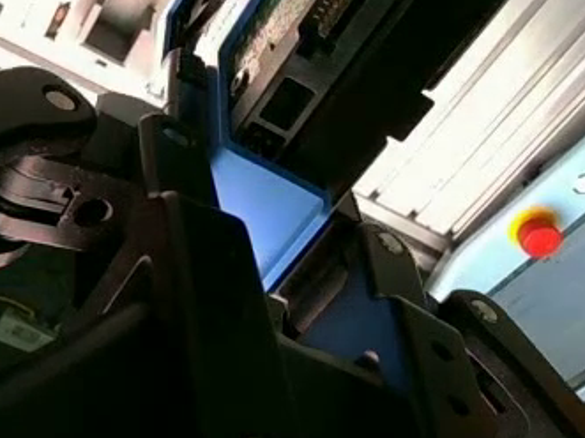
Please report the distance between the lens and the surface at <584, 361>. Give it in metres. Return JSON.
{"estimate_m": 0.671}
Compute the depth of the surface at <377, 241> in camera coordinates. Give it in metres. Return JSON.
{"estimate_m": 0.133}
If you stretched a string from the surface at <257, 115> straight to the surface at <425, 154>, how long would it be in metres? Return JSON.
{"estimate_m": 0.440}
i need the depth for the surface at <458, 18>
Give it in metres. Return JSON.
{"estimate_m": 0.122}
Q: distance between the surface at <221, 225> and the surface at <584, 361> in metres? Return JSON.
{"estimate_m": 0.645}
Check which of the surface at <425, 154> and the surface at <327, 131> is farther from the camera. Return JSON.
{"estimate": "surface at <425, 154>"}
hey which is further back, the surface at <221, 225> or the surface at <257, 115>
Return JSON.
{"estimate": "surface at <257, 115>"}
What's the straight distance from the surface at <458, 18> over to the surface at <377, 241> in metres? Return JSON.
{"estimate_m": 0.042}
